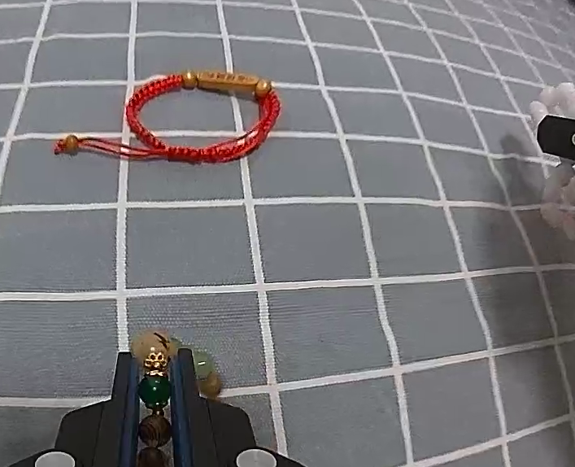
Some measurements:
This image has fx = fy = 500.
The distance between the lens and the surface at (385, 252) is 207 millimetres.
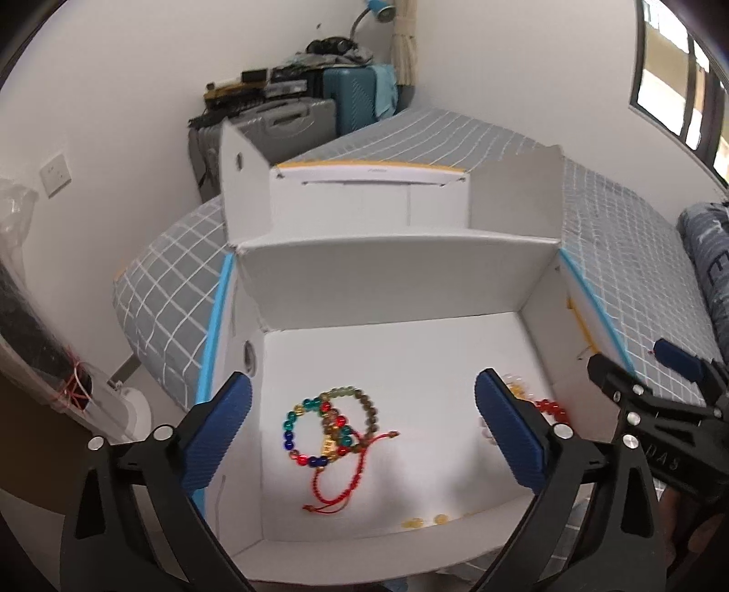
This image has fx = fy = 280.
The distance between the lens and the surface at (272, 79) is 691 millimetres.
